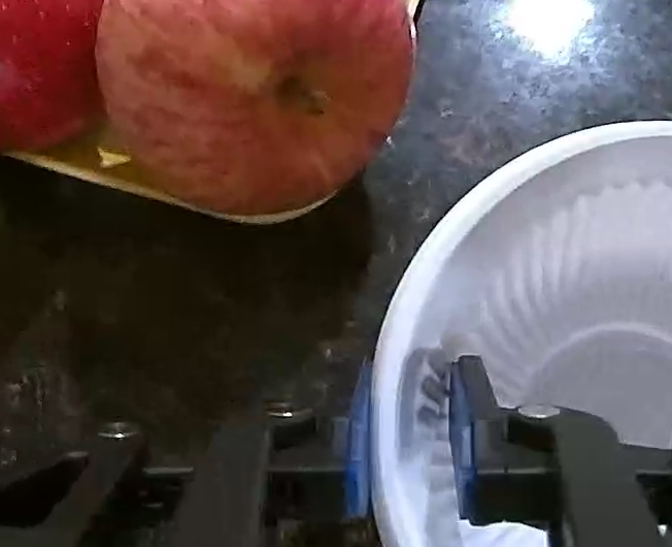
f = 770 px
Q: How far into the scene is the spot at pixel (185, 111), counting from the camera? Answer in a sentence.
A: It's roughly 177 mm from the lens.
Q: Report the depth value at the ribbed white plastic bowl at (668, 286). Answer in a sentence.
A: It's 184 mm away.
Q: Which has the larger depth value, the spot at pixel (290, 477) or the spot at pixel (134, 120)? Answer in a sentence.
A: My answer is the spot at pixel (134, 120).
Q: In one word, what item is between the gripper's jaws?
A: Dish
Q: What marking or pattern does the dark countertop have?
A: Small, lighter speckles
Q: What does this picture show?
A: A gripper's two jaws are on either side of the rim of a white dish on a dark speckled surface, with red apples in a container nearby.
